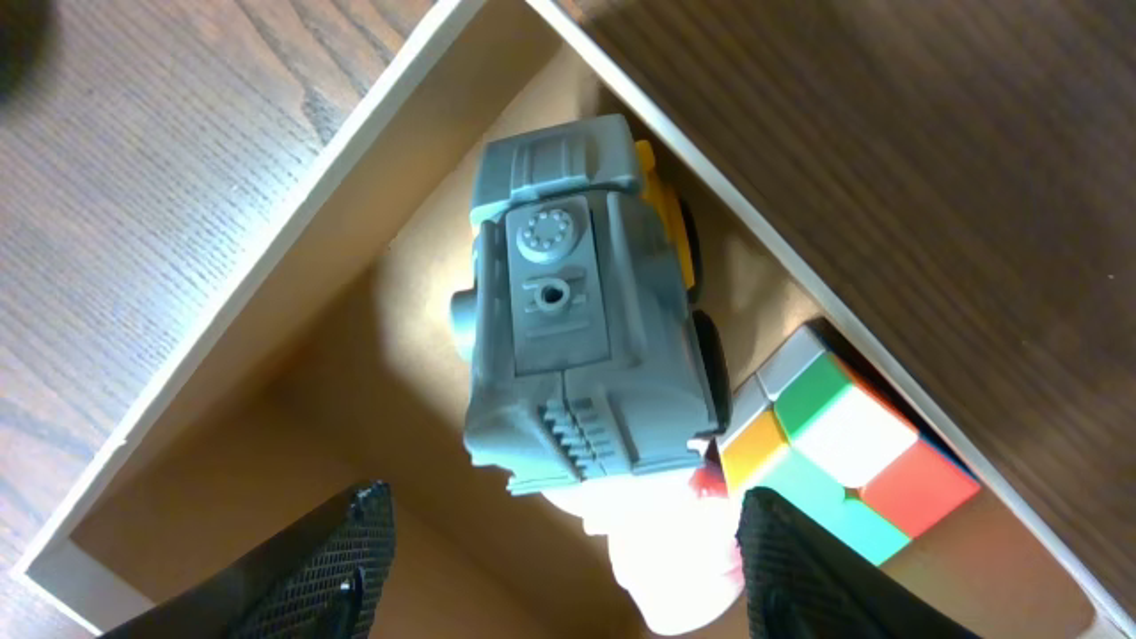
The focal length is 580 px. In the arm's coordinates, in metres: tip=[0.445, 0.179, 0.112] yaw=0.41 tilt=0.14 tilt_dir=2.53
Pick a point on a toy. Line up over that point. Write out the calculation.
Toy: pixel (590, 347)
Going straight down, the gripper lands at: (571, 455)
Error right in the image ≈ 0.004 m
Error up in the image ≈ 0.023 m
Image right, in the arm's axes = (cos(yaw), sin(yaw)) = (cos(0.41), sin(0.41)) = (0.917, 0.399)
Image up, in the arm's axes = (-sin(yaw), cos(yaw)) = (-0.399, 0.917)
Move = error right · image right + error up · image up = 0.004 · (0.917, 0.399) + 0.023 · (-0.399, 0.917) = (-0.006, 0.023) m
New position = tip + move = (0.445, 0.179) + (-0.006, 0.023) = (0.439, 0.202) m
Length of the move = √((-0.006)² + 0.023²) = 0.024 m
Already lined up (within 0.02 m)? 0.024 ≥ 0.02, so no
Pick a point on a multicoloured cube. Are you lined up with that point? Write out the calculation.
Multicoloured cube: pixel (819, 442)
Going straight down, the gripper lands at: (571, 455)
Error right in the image ≈ 0.071 m
Error up in the image ≈ -0.027 m, after correcting for the viewing angle (in raw pixels, the point is above the landing spot)
Image right, in the arm's axes = (cos(yaw), sin(yaw)) = (cos(0.41), sin(0.41)) = (0.917, 0.399)
Image up, in the arm's axes = (-sin(yaw), cos(yaw)) = (-0.399, 0.917)
Move = error right · image right + error up · image up = 0.071 · (0.917, 0.399) + (-0.027) · (-0.399, 0.917) = (0.076, 0.004) m
New position = tip + move = (0.445, 0.179) + (0.076, 0.004) = (0.521, 0.183) m
Length of the move = √(0.076² + 0.004²) = 0.076 m
Lined up (within 0.02 m)? 0.076 ≥ 0.02, so no
